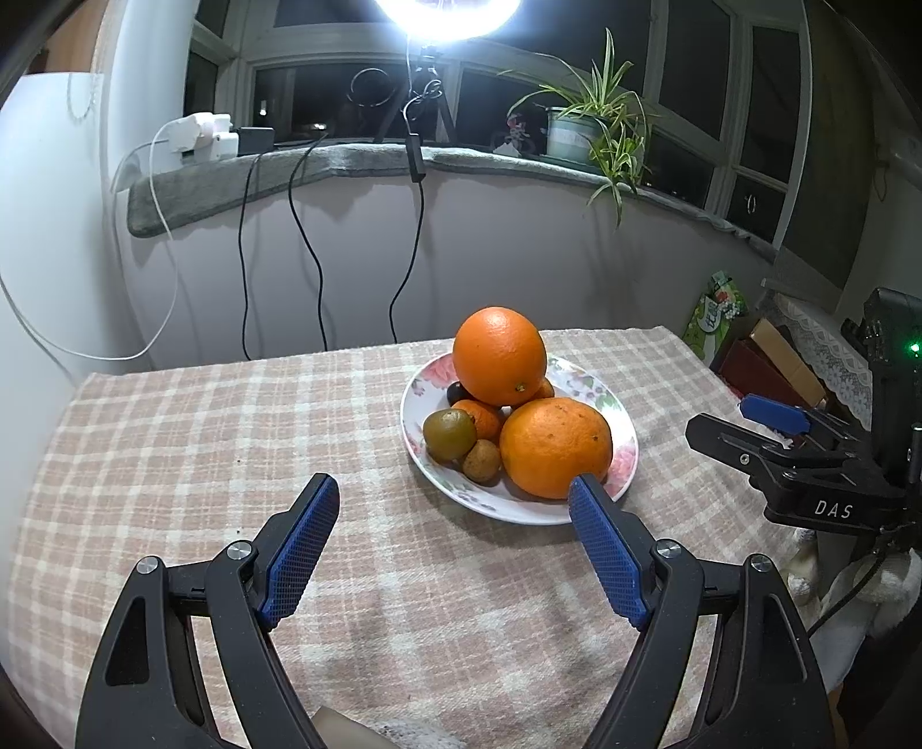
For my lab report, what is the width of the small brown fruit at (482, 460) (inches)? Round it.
1
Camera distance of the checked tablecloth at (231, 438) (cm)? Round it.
24
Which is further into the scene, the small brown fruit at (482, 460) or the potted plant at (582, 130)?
potted plant
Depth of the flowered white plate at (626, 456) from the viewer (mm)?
234
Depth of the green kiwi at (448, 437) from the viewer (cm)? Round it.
21
